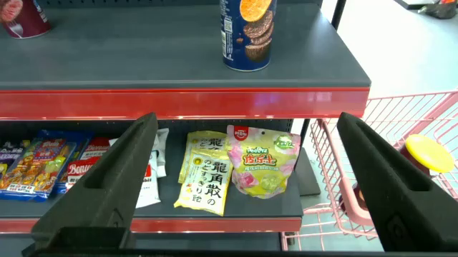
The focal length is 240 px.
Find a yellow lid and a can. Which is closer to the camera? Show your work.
Yellow lid: pixel (426, 150), depth: about 36.2 cm
Can: pixel (247, 14), depth: about 25.8 cm
Compare the depths: 25.8 < 36.2
Closer to the camera: can
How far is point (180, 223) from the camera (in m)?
0.61
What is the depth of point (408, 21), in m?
2.48
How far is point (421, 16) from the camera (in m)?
2.54
